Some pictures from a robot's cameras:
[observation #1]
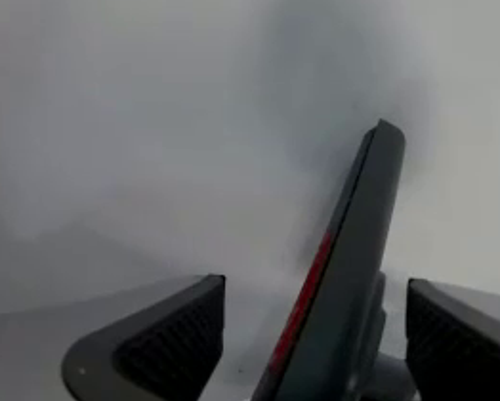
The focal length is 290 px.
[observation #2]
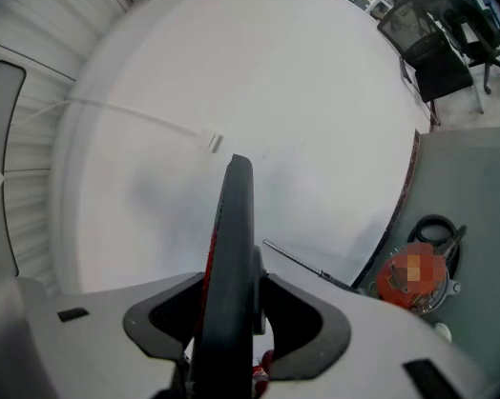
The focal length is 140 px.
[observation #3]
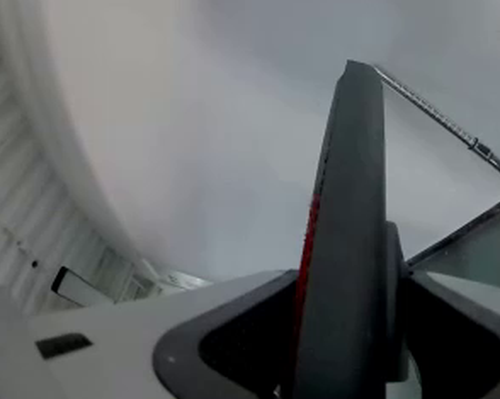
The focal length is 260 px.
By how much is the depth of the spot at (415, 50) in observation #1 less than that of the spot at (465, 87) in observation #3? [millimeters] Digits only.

292

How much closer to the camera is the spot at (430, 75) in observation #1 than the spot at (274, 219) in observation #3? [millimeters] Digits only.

1195

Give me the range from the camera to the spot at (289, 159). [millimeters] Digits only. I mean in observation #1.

224

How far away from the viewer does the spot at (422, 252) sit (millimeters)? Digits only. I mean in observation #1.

268

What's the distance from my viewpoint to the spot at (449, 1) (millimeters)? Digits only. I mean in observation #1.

148

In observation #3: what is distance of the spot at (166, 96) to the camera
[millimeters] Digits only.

904

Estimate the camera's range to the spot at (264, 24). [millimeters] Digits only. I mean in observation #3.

568

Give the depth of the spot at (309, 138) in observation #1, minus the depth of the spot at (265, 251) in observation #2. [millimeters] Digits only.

-524

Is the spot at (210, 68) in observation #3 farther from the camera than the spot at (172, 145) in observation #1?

Yes

